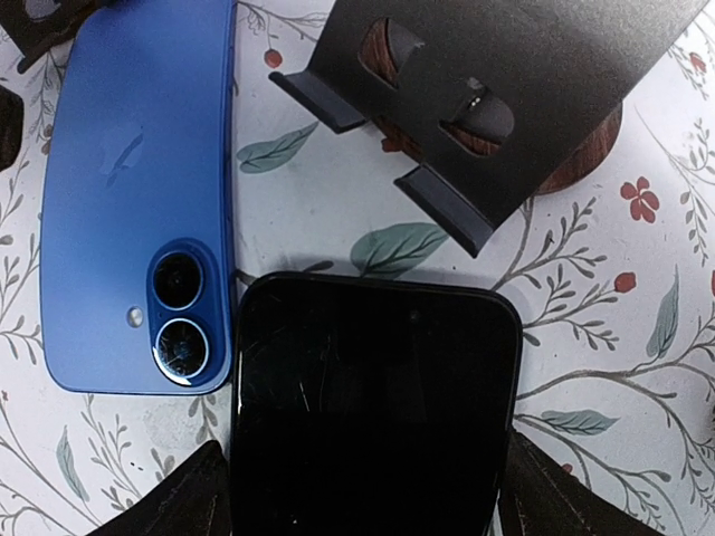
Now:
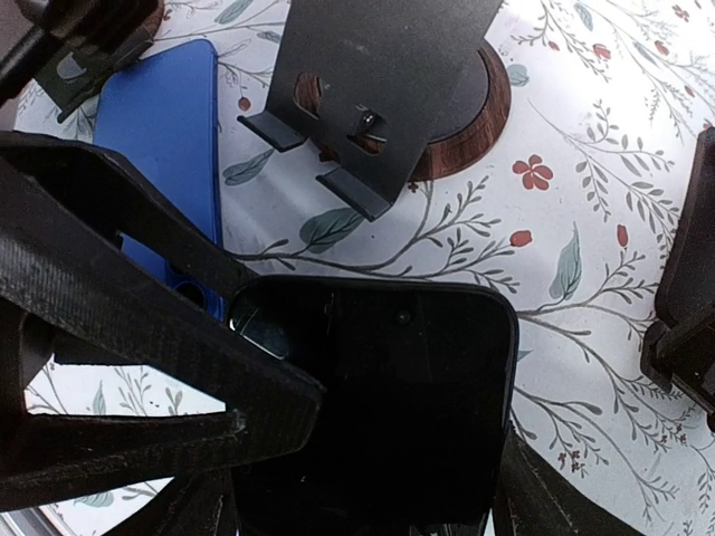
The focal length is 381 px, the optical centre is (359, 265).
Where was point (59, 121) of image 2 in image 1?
[20, 70]
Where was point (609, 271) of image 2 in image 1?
[701, 325]
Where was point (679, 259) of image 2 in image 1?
out of view
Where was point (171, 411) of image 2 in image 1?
[159, 477]
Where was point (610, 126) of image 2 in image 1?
[709, 152]
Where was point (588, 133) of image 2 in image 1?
[690, 157]
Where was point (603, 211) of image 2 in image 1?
[702, 254]
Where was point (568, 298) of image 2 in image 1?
[662, 356]
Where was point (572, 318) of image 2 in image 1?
[662, 379]
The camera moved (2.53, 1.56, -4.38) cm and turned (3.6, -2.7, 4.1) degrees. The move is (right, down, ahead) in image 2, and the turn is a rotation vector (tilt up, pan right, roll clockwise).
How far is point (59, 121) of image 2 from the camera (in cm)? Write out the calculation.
In image 1: (20, 70)
Lens distortion: too large to triangulate
Estimated depth: about 15.2 cm
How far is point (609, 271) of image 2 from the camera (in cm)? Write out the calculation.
In image 1: (701, 325)
Lens distortion: too large to triangulate
Estimated depth: about 13.3 cm
